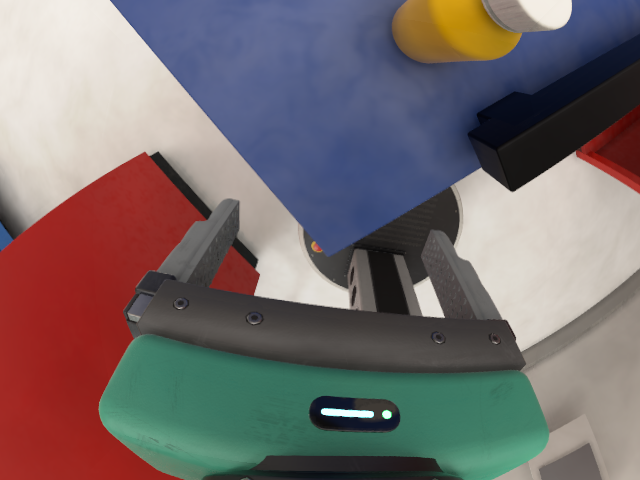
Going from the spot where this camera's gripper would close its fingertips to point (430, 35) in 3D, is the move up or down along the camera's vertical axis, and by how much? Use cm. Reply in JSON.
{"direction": "up", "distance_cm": 8.0}

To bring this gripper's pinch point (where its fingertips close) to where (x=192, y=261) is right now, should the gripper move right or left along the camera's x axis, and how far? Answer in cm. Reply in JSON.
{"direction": "left", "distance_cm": 5.9}

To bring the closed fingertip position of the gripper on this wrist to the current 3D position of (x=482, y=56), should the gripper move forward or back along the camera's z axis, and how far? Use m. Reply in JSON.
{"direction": "back", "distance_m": 0.079}

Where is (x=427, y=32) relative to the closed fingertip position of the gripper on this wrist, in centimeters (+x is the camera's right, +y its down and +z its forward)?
(3.7, -8.2, -7.0)

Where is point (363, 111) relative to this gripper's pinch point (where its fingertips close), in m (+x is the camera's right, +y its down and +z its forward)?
(0.020, -0.077, 0.009)

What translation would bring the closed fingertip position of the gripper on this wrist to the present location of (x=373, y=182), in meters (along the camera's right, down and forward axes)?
(0.029, -0.035, 0.035)

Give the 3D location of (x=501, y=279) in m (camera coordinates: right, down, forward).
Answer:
(1.015, 0.221, 1.386)

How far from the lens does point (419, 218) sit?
91.2cm

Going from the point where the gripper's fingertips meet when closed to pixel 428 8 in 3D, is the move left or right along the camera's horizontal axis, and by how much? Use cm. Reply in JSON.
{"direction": "right", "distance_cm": 3.3}

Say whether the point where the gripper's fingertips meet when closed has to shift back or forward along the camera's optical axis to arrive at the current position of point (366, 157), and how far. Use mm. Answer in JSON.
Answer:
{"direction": "forward", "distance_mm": 26}

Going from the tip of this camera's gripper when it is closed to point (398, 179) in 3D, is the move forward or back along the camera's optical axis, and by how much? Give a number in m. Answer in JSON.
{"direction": "forward", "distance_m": 0.033}

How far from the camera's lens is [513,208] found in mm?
1157

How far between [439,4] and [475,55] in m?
0.025

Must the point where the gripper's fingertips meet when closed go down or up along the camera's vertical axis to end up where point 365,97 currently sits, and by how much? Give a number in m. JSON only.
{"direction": "up", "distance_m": 0.085}

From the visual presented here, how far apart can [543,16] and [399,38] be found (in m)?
0.105

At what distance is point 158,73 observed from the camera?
898 millimetres

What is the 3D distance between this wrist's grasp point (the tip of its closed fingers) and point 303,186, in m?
0.054

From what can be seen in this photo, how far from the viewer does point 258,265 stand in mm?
1379

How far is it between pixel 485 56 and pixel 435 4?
2.8cm

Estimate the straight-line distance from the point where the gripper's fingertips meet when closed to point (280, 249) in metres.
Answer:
1.176
